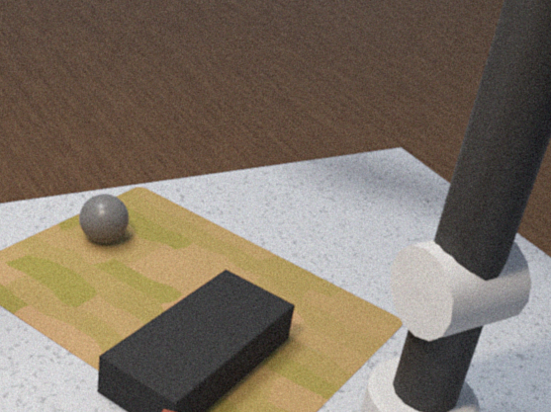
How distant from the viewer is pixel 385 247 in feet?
2.58

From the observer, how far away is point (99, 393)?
0.56 m

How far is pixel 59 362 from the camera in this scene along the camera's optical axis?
587 millimetres

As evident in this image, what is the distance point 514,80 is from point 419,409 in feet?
0.77

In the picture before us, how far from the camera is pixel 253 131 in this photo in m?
2.45

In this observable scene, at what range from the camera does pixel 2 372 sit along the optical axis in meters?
0.57

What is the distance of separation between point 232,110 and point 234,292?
197.1 centimetres

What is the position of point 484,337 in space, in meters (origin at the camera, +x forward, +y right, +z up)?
(0.687, 0.175, -0.110)

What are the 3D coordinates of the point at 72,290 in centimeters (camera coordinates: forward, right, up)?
(65.7, -16.2, -6.8)

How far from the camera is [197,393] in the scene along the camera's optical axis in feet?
1.77

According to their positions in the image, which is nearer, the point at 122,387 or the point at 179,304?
the point at 122,387

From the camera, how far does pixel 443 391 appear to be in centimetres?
53.6

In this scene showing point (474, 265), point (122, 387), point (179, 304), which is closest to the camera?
point (474, 265)

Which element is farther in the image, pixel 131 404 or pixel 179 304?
pixel 179 304

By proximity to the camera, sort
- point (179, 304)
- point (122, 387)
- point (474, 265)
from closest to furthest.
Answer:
point (474, 265)
point (122, 387)
point (179, 304)

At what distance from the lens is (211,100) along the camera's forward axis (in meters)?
2.60

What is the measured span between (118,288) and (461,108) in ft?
7.77

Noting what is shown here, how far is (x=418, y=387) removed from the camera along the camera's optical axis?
53.9 cm

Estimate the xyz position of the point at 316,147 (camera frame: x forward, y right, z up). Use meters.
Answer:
(2.418, 0.120, 0.172)

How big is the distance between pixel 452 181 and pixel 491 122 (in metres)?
0.05

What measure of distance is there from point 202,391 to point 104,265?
0.19 meters

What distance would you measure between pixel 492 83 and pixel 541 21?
0.142 ft
